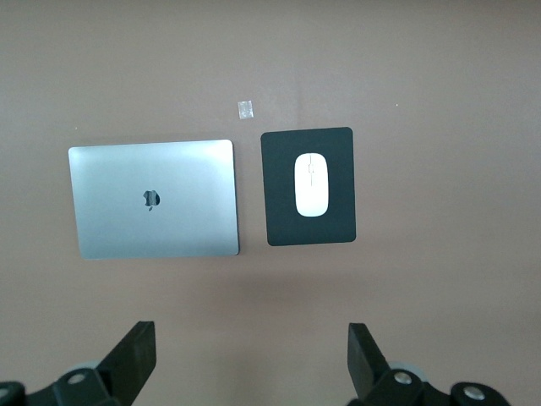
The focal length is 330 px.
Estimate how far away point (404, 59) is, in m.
0.56
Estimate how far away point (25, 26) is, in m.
0.58
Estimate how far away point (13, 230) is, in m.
0.63
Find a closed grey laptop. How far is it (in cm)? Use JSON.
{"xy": [153, 199], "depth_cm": 59.8}
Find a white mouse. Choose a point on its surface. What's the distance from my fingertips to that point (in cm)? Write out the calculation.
Where the fingertips would meet: pixel (252, 330), depth: about 16.4 cm
White mouse: pixel (312, 185), depth: about 59.1 cm
Forward = object depth - fingertip depth = 59.1 - 16.4 = 42.7 cm
Right of the fingertips: about 8.1 cm
Down from the fingertips: about -10.0 cm
Straight-line distance = sqrt(forward^2 + right^2 + down^2) = sqrt(42.7^2 + 8.1^2 + (-10.0)^2) = 44.6 cm
